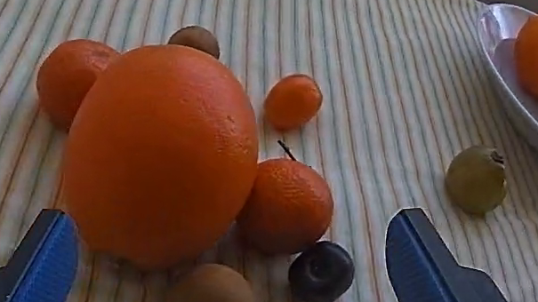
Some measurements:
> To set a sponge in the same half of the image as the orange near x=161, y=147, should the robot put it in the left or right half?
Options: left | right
left
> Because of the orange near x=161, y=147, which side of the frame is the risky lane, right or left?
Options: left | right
left
